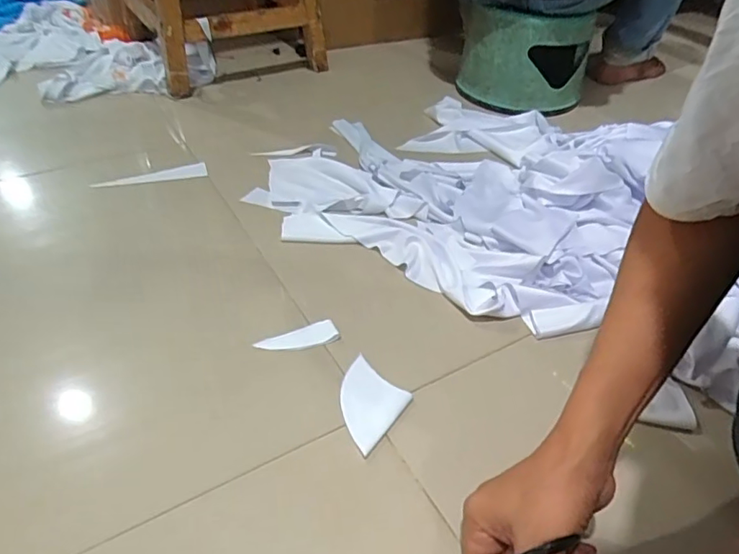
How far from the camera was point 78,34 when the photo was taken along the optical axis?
3.699ft

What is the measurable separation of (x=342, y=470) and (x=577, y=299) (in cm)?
33.5

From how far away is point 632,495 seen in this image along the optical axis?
46.3cm

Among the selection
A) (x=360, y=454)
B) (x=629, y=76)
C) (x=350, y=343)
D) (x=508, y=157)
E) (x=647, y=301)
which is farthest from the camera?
(x=629, y=76)

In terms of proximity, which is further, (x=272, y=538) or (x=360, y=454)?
(x=360, y=454)

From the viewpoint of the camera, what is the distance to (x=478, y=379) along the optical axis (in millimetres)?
551

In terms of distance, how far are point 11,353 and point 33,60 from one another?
0.732 meters

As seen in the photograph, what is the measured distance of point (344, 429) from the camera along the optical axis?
50.1cm

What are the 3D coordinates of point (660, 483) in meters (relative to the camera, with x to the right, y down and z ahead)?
(0.258, 0.183, 0.467)

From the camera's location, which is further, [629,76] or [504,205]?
[629,76]

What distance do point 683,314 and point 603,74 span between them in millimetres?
948

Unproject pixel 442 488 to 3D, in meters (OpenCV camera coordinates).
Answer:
(0.063, 0.181, 0.463)

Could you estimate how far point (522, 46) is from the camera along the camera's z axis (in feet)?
3.093

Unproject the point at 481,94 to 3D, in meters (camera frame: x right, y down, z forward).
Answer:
(0.214, -0.347, 1.021)

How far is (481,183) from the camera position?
803 mm

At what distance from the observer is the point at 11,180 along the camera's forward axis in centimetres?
73.4

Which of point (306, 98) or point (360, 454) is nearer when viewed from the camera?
point (360, 454)

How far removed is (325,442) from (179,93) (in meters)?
0.767

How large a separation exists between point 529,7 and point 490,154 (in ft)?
0.841

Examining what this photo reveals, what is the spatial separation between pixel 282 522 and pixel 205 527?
5.9 centimetres

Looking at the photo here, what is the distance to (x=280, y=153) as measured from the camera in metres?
0.870

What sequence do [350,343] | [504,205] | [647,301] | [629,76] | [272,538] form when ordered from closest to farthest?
[647,301], [272,538], [350,343], [504,205], [629,76]

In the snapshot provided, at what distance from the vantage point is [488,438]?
1.649ft
